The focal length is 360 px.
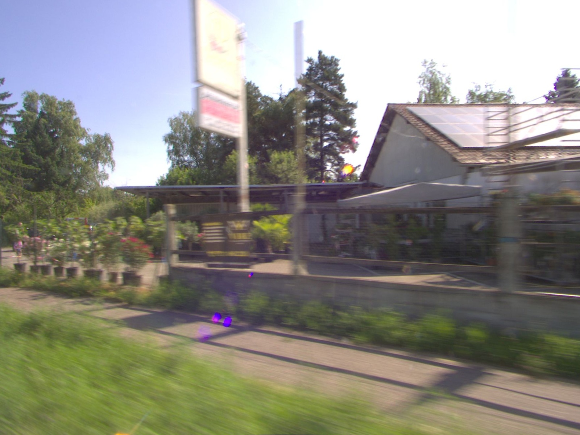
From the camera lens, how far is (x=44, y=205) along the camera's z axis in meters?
27.7

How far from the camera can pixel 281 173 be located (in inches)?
1084

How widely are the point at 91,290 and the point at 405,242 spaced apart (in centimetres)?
943

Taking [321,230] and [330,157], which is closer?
[321,230]

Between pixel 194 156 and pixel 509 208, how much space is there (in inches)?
1856

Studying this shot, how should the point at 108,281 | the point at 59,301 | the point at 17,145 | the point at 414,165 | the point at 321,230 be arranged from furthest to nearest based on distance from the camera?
the point at 17,145
the point at 321,230
the point at 414,165
the point at 108,281
the point at 59,301

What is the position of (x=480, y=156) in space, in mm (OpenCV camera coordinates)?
(7625, -2336, 14414)

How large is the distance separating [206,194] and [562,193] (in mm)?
16754

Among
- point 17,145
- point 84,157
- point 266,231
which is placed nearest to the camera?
point 266,231

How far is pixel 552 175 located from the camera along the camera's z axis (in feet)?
34.8

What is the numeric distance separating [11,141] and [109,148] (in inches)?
612

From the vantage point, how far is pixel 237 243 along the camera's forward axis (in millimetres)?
6671

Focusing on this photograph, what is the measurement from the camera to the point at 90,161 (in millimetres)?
47398

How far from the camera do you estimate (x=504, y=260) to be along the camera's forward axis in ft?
14.9

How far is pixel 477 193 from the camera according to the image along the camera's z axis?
12095 mm

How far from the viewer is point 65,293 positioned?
8.18m

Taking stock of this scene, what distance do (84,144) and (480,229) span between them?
5557 centimetres

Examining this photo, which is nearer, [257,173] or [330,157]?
[257,173]

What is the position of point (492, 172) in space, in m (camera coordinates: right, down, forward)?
(6.72, -1.42, 11.97)

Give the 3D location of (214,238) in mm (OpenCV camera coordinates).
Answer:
(-1489, 398, 6937)

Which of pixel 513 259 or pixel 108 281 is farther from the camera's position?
pixel 108 281

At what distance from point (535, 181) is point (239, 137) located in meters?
9.68

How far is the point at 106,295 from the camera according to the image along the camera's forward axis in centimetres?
780
